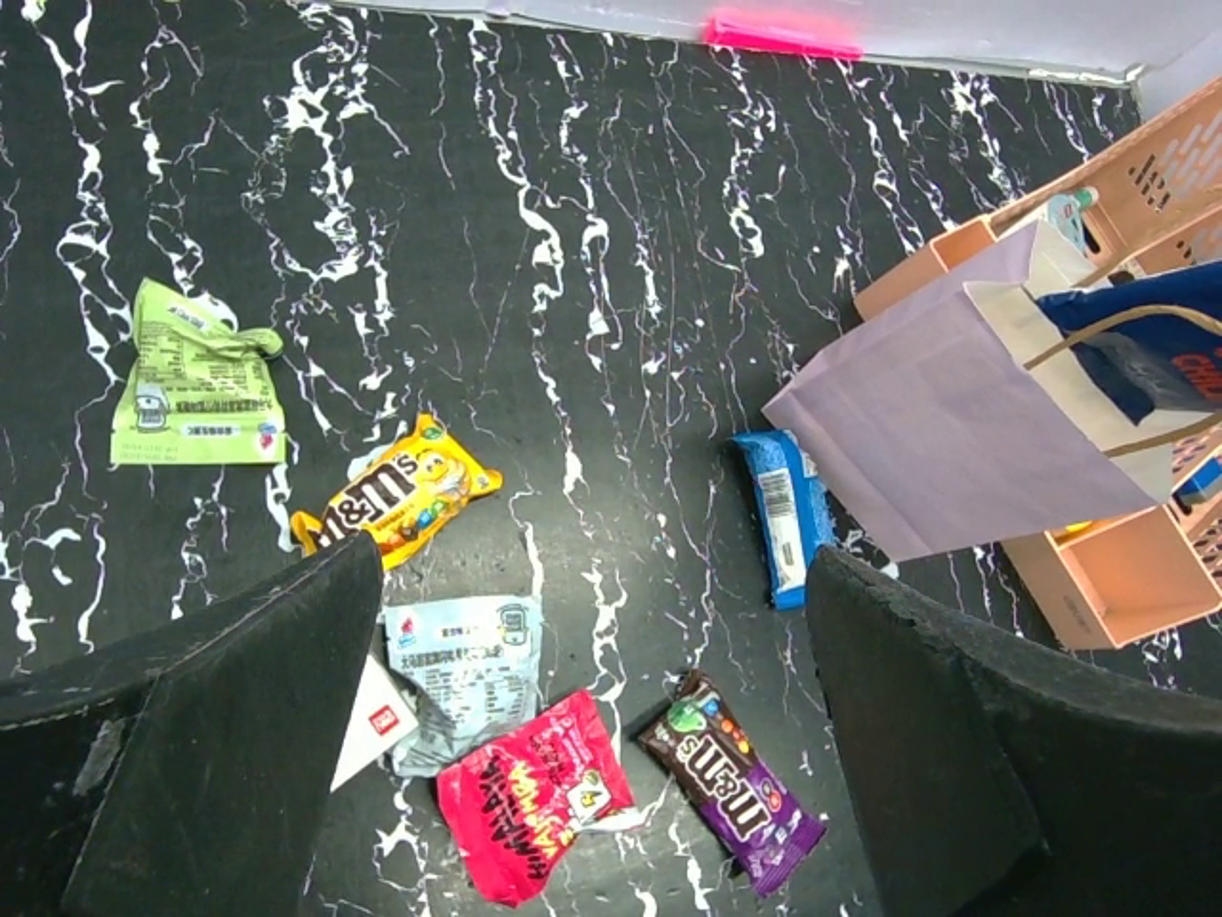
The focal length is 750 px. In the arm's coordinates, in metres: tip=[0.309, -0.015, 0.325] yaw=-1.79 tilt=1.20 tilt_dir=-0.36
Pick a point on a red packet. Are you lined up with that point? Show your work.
Red packet: pixel (520, 797)
Going straight down, the gripper lands at: (415, 647)
Offset right in the picture ≈ 0.063 m
Offset up in the picture ≈ -0.078 m
Picture right, in the arm's axes = (cos(yaw), sin(yaw)) = (cos(-1.79), sin(-1.79)) = (-0.217, -0.976)
Picture up, in the arm's axes = (-sin(yaw), cos(yaw)) = (0.976, -0.217)
Move = offset right × picture right + offset up × picture up = 0.063 × (-0.217, -0.976) + (-0.078) × (0.976, -0.217) = (-0.090, -0.045) m
New position = tip + move = (0.309, -0.015) + (-0.090, -0.045) = (0.219, -0.060) m
Length of the move = √((-0.090)² + (-0.045)²) = 0.101 m
Lined up (within 0.02 m)? 0.101 ≥ 0.02, so no
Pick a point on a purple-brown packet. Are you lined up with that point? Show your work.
Purple-brown packet: pixel (697, 740)
Going straight down, the gripper lands at: (415, 647)
Offset right in the picture ≈ 0.169 m
Offset up in the picture ≈ -0.049 m
Picture right, in the arm's axes = (cos(yaw), sin(yaw)) = (cos(-1.79), sin(-1.79)) = (-0.217, -0.976)
Picture up, in the arm's axes = (-sin(yaw), cos(yaw)) = (0.976, -0.217)
Move = offset right × picture right + offset up × picture up = 0.169 × (-0.217, -0.976) + (-0.049) × (0.976, -0.217) = (-0.084, -0.154) m
New position = tip + move = (0.309, -0.015) + (-0.084, -0.154) = (0.225, -0.169) m
Length of the move = √((-0.084)² + (-0.154)²) = 0.175 m
Lined up (within 0.02 m)? 0.175 ≥ 0.02, so no
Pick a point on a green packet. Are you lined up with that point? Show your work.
Green packet: pixel (197, 405)
Going straight down, the gripper lands at: (415, 647)
Offset right in the picture ≈ -0.129 m
Offset up in the picture ≈ 0.127 m
Picture right, in the arm's axes = (cos(yaw), sin(yaw)) = (cos(-1.79), sin(-1.79)) = (-0.217, -0.976)
Picture up, in the arm's axes = (-sin(yaw), cos(yaw)) = (0.976, -0.217)
Move = offset right × picture right + offset up × picture up = -0.129 × (-0.217, -0.976) + 0.127 × (0.976, -0.217) = (0.152, 0.098) m
New position = tip + move = (0.309, -0.015) + (0.152, 0.098) = (0.461, 0.083) m
Length of the move = √(0.152² + 0.098²) = 0.181 m
Lined up (within 0.02 m)? 0.181 ≥ 0.02, so no
